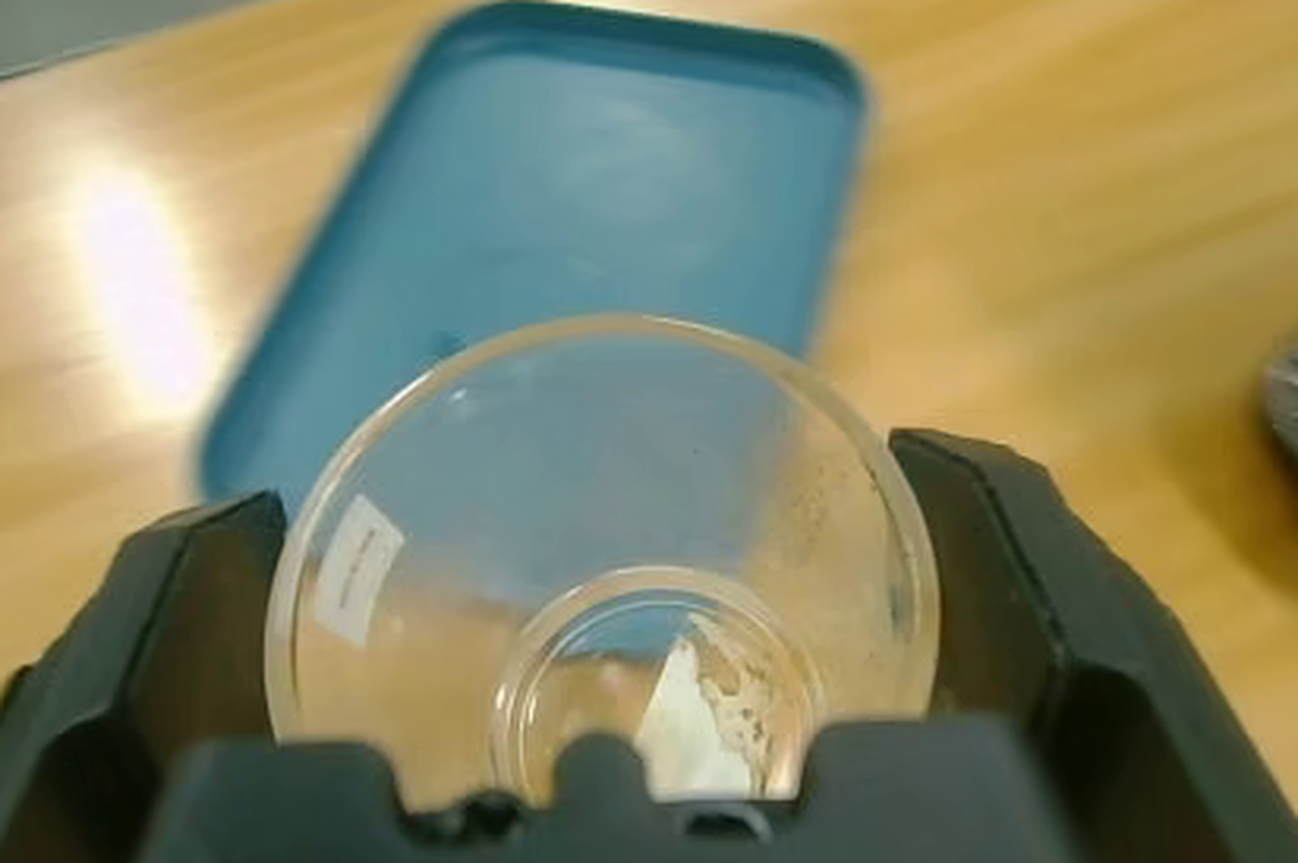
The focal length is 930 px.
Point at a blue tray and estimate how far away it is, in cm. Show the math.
Pixel: (571, 159)
Opposite edges: (288, 288), (865, 109)
Size in pixels = sqrt((865 - 288)^2 + (288 - 109)^2) = 604 px
Real size: about 20.9 cm
Depth = focal length * real size / size in pixels = 930 * 20.9 / 604 = 32.2 cm
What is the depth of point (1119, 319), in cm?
28.9
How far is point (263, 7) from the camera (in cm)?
38.7
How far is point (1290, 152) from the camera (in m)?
0.314
